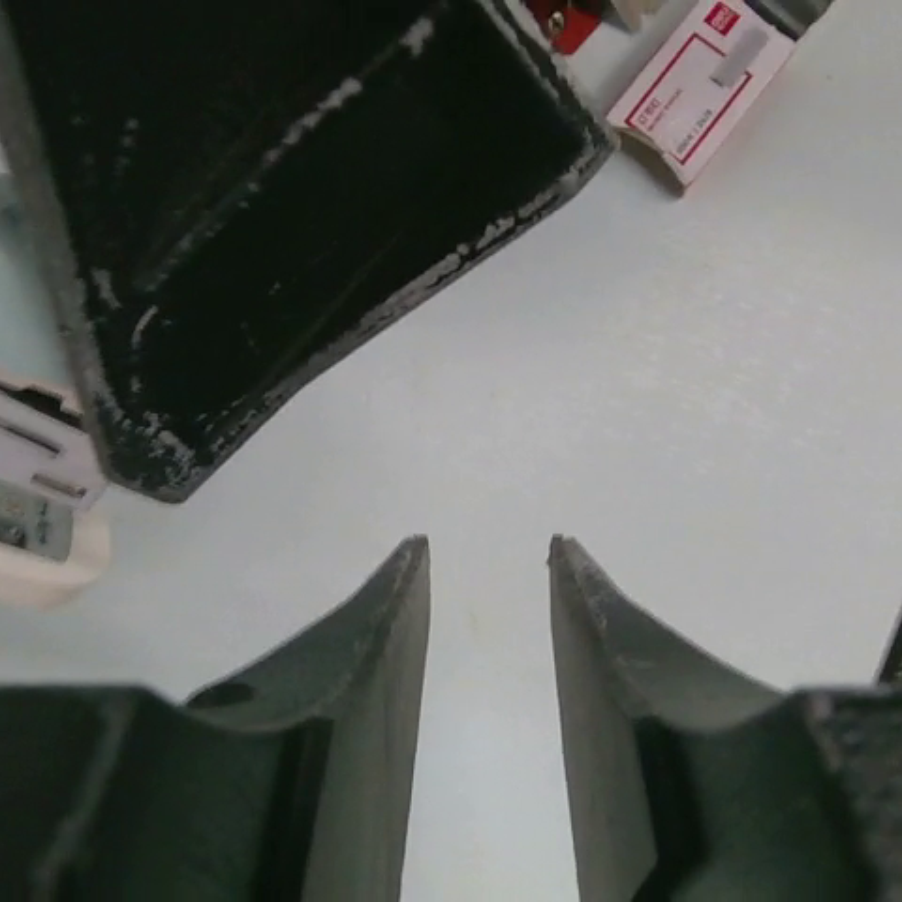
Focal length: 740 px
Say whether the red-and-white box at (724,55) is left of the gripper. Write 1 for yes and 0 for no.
0
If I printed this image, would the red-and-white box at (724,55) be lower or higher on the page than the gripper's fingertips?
higher
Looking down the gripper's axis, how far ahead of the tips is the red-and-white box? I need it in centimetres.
20 centimeters
